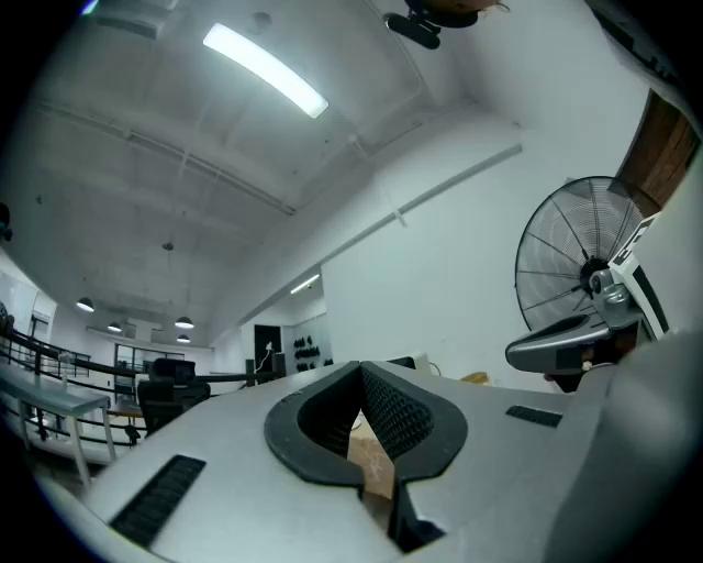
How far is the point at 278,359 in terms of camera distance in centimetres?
206.7

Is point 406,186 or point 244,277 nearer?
point 406,186

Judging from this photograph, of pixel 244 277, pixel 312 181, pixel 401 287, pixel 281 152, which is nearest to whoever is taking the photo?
pixel 401 287

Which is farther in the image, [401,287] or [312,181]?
[312,181]

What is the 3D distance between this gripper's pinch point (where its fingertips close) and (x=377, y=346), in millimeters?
1242

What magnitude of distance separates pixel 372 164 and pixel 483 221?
134.6 centimetres

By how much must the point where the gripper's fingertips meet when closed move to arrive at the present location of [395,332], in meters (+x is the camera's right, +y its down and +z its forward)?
(0.289, 0.346, 1.071)

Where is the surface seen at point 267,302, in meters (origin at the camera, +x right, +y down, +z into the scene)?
(-1.433, 0.393, 2.497)

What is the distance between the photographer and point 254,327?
3763mm

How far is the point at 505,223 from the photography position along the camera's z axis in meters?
0.846

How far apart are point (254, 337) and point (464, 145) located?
199.10 inches

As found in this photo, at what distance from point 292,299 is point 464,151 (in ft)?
14.925

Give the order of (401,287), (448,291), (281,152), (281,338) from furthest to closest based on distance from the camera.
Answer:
(281,338), (281,152), (401,287), (448,291)

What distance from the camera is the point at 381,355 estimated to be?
120.4 cm

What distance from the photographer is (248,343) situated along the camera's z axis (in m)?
3.463

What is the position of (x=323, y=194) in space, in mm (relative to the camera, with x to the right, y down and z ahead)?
(-438, -1147, 2088)

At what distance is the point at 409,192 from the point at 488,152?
2.523 ft

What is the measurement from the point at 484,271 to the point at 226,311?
488.0 centimetres

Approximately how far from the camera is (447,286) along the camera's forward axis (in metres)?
1.031

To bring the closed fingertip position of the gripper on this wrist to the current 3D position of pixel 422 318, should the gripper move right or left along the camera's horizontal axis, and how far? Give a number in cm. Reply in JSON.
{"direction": "right", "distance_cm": 45.1}

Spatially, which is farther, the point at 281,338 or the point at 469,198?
the point at 281,338

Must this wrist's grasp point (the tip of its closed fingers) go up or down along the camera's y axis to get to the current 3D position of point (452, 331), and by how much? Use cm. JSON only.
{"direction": "down", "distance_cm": 28.3}

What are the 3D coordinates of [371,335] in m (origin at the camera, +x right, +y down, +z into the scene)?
(0.128, 0.461, 1.294)

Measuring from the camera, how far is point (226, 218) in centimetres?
226.5

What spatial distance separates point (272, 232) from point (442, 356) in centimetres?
301.6

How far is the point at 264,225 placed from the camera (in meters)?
2.688

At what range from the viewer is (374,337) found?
1.281 meters
